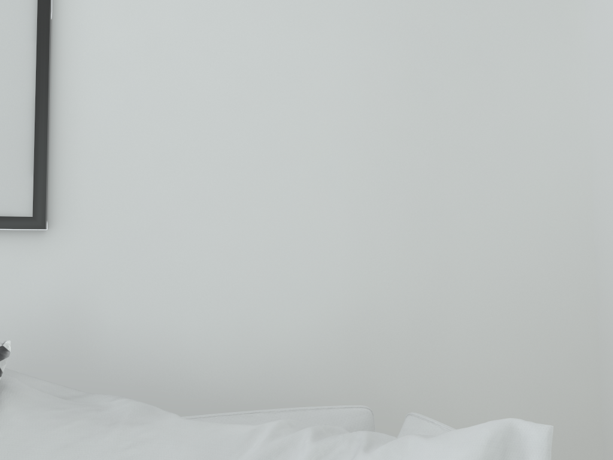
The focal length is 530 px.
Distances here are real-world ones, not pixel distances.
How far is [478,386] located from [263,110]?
2.34 feet

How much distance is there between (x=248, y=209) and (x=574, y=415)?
86 cm

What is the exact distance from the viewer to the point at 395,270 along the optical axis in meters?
1.06

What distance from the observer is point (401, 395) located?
1.05m

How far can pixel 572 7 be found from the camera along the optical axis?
125 centimetres

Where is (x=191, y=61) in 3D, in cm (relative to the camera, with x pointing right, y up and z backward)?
(-21, 31, -96)

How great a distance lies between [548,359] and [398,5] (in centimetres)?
83

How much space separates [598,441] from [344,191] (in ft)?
2.68

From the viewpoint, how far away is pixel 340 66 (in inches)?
41.5

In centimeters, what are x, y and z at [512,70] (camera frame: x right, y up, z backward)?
(46, 35, -118)

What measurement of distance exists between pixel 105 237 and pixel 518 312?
86 cm

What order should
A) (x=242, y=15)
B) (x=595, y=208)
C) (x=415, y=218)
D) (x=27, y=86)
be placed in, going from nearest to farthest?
(x=27, y=86) → (x=242, y=15) → (x=415, y=218) → (x=595, y=208)

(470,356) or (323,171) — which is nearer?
(323,171)

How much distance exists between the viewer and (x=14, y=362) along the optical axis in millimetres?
849

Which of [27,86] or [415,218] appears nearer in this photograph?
[27,86]

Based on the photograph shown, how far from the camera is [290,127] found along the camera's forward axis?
1015 mm

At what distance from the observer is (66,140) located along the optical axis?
89 centimetres

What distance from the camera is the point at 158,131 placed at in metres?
0.94

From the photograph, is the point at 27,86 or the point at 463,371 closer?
the point at 27,86

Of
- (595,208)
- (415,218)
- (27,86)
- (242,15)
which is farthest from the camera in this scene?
(595,208)

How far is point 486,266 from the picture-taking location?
1.13 meters

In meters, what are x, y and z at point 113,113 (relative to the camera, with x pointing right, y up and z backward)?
(-0.33, 0.20, -0.92)

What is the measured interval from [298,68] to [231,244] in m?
0.37
